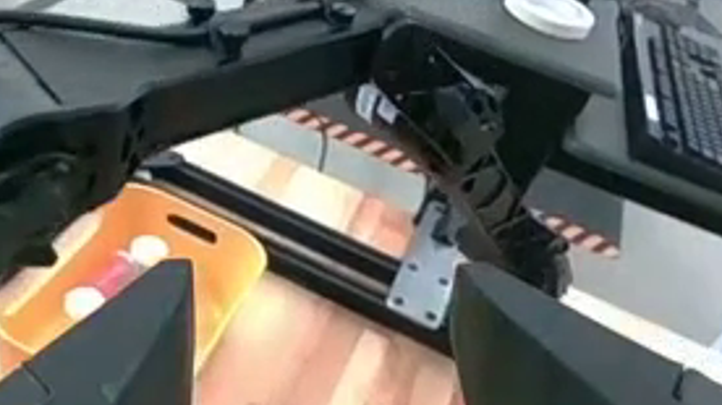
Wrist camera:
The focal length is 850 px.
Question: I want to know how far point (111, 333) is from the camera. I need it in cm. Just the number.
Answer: 8.1

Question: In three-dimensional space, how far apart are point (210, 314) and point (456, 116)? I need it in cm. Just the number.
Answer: 34.1

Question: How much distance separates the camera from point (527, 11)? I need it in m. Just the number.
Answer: 1.061

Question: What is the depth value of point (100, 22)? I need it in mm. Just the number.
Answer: 321

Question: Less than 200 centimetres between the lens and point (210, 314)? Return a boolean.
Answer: True

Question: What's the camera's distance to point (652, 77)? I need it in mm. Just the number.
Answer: 1157

